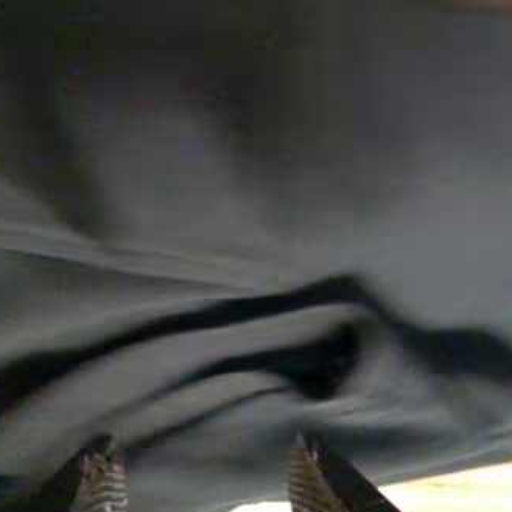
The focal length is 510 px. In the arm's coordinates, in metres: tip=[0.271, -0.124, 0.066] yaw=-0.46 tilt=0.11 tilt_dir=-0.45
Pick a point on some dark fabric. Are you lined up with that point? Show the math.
Dark fabric: pixel (212, 224)
Going straight down, the gripper lands at: (178, 272)
Offset right in the image: about 0.012 m
Offset up in the image: about 0.017 m
Image right, in the arm's axes = (cos(yaw), sin(yaw)) = (cos(-0.46), sin(-0.46)) = (0.896, -0.444)
Image up, in the arm's axes = (-sin(yaw), cos(yaw)) = (0.444, 0.896)
Move = offset right * image right + offset up * image up = 0.012 * (0.896, -0.444) + 0.017 * (0.444, 0.896) = (0.018, 0.010) m
Target = tip + move = (0.271, -0.124) + (0.018, 0.010) = (0.289, -0.114) m
Distance to move = sqrt(0.018^2 + 0.010^2) = 0.021 m
Lined up (within 0.02 m)? 0.021 >= 0.02, so no
